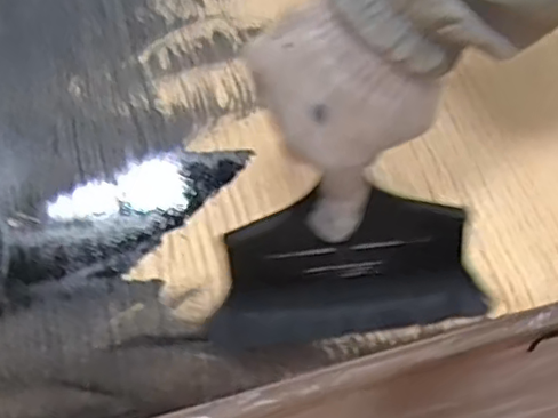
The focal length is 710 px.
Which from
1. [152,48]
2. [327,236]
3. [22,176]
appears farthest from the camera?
[152,48]

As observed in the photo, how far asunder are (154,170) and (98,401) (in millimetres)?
181

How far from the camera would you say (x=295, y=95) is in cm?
37.5

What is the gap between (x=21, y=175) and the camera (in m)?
0.55

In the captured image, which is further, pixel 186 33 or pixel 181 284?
pixel 186 33

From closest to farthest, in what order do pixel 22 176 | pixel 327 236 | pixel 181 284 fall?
pixel 327 236, pixel 181 284, pixel 22 176

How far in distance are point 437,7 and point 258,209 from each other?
24.4 centimetres

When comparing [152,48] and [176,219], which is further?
[152,48]

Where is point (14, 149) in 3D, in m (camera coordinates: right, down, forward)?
(-0.211, -0.048, 0.564)

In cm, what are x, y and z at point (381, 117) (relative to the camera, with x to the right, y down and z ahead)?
(5.2, -4.7, 36.1)

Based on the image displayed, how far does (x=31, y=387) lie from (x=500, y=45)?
1.142 feet

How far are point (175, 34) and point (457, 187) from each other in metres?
0.28

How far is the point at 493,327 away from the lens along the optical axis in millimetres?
484

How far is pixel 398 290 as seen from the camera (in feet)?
1.59

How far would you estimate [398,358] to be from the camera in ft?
1.57

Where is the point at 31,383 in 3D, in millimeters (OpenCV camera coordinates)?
(-160, 113, 459)

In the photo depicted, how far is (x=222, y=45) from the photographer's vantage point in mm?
618

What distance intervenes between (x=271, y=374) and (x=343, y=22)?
23.1cm

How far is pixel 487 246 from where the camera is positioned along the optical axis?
515 millimetres

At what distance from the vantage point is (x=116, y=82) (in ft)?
1.96

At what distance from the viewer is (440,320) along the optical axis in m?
0.48

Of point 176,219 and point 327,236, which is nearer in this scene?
point 327,236

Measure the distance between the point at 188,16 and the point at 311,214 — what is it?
277 mm
